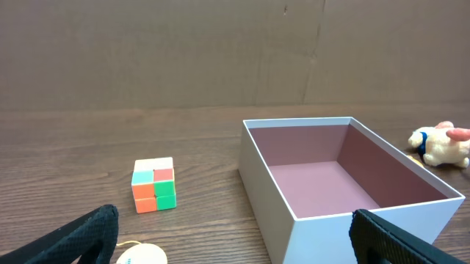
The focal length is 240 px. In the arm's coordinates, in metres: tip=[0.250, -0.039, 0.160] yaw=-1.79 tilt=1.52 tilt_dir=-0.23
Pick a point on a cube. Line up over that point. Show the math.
Cube: at (152, 184)
Going straight down, the gripper lands: below the image
Error right in the image ~ -0.088 m
Error up in the image ~ 0.152 m
Image right, in the arm's axes = (cos(yaw), sin(yaw)) = (cos(-1.79), sin(-1.79)) = (-0.217, -0.976)
Image up, in the arm's axes = (-sin(yaw), cos(yaw)) = (0.976, -0.217)
Move = error right * image right + error up * image up = -0.088 * (-0.217, -0.976) + 0.152 * (0.976, -0.217) = (0.167, 0.053) m
Target = tip + move = (0.250, -0.039) + (0.167, 0.053) = (0.417, 0.014) m
Distance to move = sqrt(0.167**2 + 0.053**2) = 0.175 m
Already lined up (within 0.02 m)? 0.175 >= 0.02, so no
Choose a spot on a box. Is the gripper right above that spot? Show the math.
Box: at (322, 169)
Going straight down, the gripper lands: below the image
Error right in the image ~ 0.166 m
Error up in the image ~ 0.266 m
Image right, in the arm's axes = (cos(yaw), sin(yaw)) = (cos(-1.79), sin(-1.79)) = (-0.217, -0.976)
Image up, in the arm's axes = (-sin(yaw), cos(yaw)) = (0.976, -0.217)
Move = error right * image right + error up * image up = 0.166 * (-0.217, -0.976) + 0.266 * (0.976, -0.217) = (0.224, -0.220) m
Target = tip + move = (0.250, -0.039) + (0.224, -0.220) = (0.474, -0.259) m
Distance to move = sqrt(0.224**2 + (-0.220)**2) = 0.314 m
Lined up (within 0.02 m)? 0.314 >= 0.02, so no
